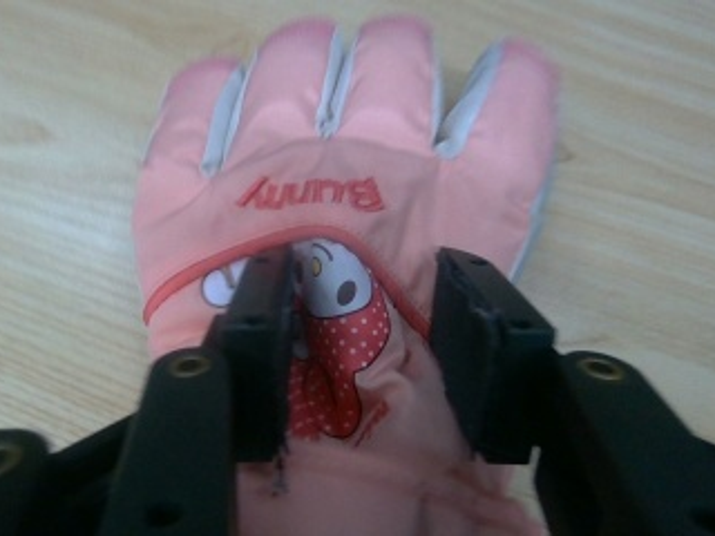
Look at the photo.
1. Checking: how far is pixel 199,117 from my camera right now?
115 mm
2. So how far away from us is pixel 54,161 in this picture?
142 mm
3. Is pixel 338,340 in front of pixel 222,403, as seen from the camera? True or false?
false
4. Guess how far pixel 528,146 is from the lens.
111 mm
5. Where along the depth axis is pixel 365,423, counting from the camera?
87 mm
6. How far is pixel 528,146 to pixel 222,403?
87 mm
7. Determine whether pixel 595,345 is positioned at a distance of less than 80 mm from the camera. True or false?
false
